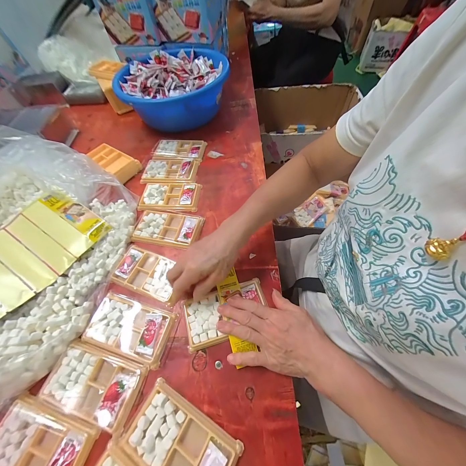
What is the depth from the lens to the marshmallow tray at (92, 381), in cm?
29.4
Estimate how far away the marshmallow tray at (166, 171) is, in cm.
51.7
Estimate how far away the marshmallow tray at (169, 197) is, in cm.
47.2
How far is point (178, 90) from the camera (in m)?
0.555
